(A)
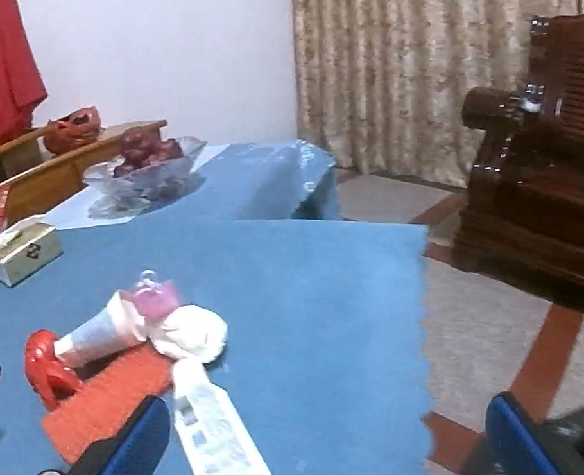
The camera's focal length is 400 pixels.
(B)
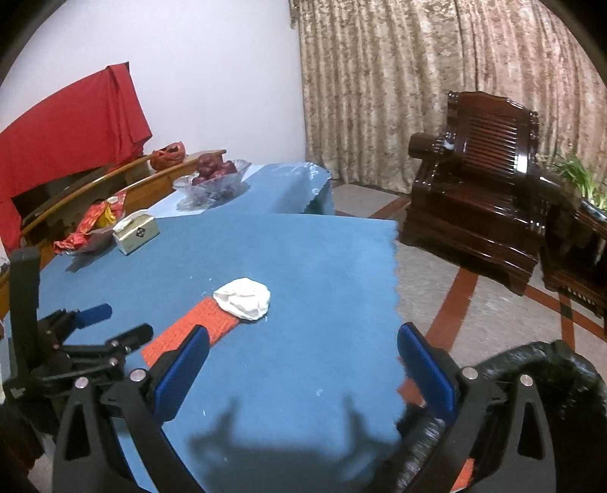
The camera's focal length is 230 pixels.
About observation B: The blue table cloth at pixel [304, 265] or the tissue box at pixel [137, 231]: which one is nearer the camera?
blue table cloth
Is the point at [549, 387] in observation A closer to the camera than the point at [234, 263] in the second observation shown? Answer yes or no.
no
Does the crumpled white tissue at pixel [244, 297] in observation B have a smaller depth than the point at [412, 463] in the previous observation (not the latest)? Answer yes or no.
no
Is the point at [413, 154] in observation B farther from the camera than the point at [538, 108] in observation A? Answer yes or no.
no
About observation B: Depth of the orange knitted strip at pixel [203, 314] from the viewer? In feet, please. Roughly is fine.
1
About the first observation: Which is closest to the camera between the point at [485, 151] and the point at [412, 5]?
point at [485, 151]
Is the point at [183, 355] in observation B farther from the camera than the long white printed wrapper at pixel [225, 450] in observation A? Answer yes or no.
no
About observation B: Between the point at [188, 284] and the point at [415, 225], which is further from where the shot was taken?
point at [415, 225]
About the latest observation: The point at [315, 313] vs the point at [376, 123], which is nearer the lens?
point at [315, 313]
